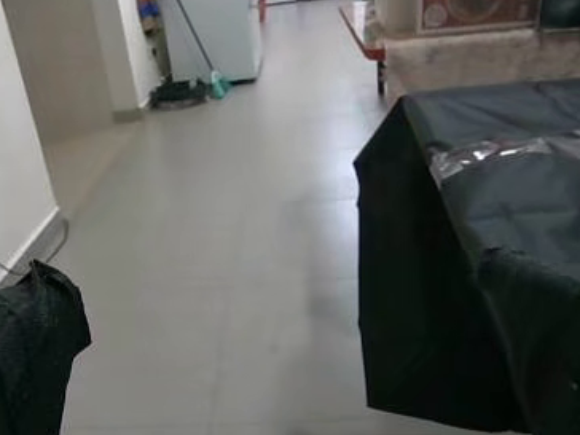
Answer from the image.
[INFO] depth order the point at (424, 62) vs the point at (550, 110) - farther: point at (424, 62)
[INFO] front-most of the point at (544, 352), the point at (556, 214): point at (544, 352)
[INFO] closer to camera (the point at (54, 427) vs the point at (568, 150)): point at (54, 427)
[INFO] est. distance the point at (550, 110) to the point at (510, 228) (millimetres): 278
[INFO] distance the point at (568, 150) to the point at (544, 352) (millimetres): 542
